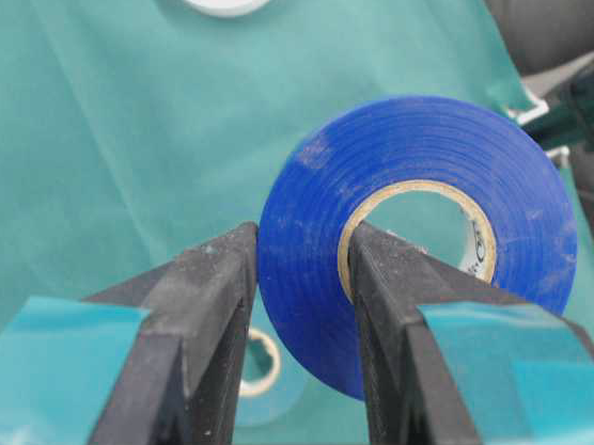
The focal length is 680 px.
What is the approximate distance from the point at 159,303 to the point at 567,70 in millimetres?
724

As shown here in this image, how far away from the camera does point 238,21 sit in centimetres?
40.5

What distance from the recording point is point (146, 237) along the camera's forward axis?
40.6 centimetres

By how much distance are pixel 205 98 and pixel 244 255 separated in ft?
0.95

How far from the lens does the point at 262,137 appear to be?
1.323 ft

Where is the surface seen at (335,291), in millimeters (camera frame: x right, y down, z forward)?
(9, 16, 154)

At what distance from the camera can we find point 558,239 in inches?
5.84

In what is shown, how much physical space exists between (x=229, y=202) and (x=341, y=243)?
25.8cm

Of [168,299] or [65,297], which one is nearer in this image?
[168,299]

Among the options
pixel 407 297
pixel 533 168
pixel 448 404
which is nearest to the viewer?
pixel 448 404

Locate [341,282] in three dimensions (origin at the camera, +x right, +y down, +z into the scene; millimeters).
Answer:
(10, 13, 153)

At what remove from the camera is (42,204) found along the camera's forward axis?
40.9 centimetres

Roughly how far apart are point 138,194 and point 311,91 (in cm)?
12.0

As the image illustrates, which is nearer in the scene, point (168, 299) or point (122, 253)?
point (168, 299)

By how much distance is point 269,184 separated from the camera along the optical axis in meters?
0.40

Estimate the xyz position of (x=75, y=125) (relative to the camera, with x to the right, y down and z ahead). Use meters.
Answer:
(-0.134, -0.059, 0.409)

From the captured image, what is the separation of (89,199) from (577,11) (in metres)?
0.52

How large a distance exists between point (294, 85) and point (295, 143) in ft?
0.11

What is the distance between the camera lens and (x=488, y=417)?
0.07 m

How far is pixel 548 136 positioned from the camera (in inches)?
13.02

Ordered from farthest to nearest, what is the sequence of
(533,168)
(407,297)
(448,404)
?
1. (533,168)
2. (407,297)
3. (448,404)

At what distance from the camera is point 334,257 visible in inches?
5.99

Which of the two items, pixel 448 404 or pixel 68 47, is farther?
pixel 68 47
